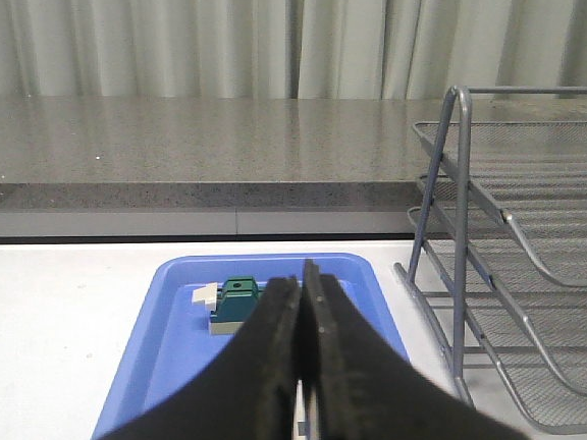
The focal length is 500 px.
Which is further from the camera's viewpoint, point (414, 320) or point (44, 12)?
point (44, 12)

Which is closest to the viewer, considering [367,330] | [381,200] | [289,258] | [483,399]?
[367,330]

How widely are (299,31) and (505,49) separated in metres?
0.535

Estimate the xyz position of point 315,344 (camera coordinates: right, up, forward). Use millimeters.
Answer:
(4, -23, 95)

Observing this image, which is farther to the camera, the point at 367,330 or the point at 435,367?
the point at 435,367

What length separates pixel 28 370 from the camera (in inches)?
19.64

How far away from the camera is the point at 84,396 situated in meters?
0.467

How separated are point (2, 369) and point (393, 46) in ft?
3.596

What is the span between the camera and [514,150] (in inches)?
24.77

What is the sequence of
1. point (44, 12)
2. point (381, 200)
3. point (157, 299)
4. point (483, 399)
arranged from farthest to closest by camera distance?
point (44, 12), point (381, 200), point (157, 299), point (483, 399)

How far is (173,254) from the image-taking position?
0.708 metres

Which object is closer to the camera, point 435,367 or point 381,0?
point 435,367

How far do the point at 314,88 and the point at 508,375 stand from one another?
101.3cm

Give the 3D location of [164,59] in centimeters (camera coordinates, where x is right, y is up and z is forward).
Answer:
(-31.7, 39.5, 122.1)

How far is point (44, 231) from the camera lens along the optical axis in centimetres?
73.3

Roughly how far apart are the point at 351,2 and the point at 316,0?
0.276ft

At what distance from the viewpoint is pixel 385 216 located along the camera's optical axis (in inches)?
29.14

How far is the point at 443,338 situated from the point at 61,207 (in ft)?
1.761

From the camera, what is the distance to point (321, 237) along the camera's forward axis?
75.5 centimetres

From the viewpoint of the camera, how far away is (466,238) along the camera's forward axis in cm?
43.9

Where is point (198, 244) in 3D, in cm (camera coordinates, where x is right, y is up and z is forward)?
(-13.9, -3.6, 73.6)

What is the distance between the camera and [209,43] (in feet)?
4.038
